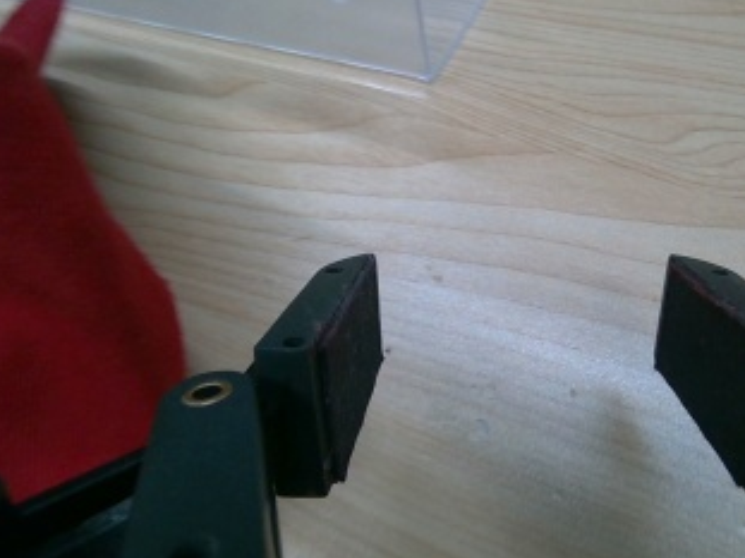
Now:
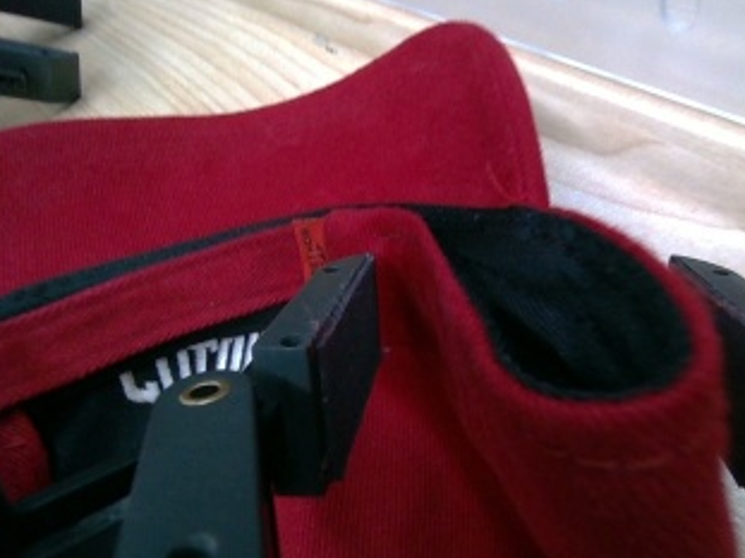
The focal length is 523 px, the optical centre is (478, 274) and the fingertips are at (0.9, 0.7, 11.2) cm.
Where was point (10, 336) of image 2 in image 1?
out of view
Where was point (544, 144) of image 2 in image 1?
[169, 97]
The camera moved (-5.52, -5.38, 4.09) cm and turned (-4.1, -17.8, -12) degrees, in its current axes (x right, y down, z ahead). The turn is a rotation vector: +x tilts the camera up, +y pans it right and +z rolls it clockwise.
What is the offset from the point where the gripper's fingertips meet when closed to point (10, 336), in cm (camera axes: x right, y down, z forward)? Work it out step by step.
Same point in image 1: out of view, so can't triangulate
Estimated depth ~ 9.9 cm
Right of the camera = (x - centre x) * depth / focal length = (10 - 478) * 9.9 / 523 = -8.9 cm
Down from the camera = (y - centre y) * depth / focal length = (336 - 274) * 9.9 / 523 = 1.2 cm
From the fingertips = (right, down, depth) - fingertips = (-8.9, 1.2, 9.9) - (0.9, 0.7, 11.2) = (-9.8, 0.5, -1.3) cm
Between the fingers? no
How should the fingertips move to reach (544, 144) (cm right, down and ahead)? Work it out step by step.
Same point in image 1: (169, 97)
Lens distortion: small
With the camera's turn undone = (169, 97) rotated by (4.1, 17.8, 12) degrees = (395, 36)
Disparity in x = 395 - 544 = -149 px
Pixels from centre = 395 - 478 = -83 px
Depth = (focal length * move right - pixels from centre * move ahead) / disparity = (523 * (-5.52) - (-83) * 4.09) / (-149) = (-2886.96 - (-339.47)) / (-149) = -2547.49 / (-149) = 17.1 cm
Right of the camera = (x - centre x) * depth / focal length = (544 - 478) * 17.1 / 523 = 2.2 cm
Down from the camera = (y - centre y) * depth / focal length = (144 - 274) * 17.1 / 523 = -4.3 cm
From the fingertips = (right, down, depth) - fingertips = (2.2, -4.3, 17.1) - (0.9, 0.7, 11.2) = (1.3, -5.0, 5.9) cm
Between the fingers? no
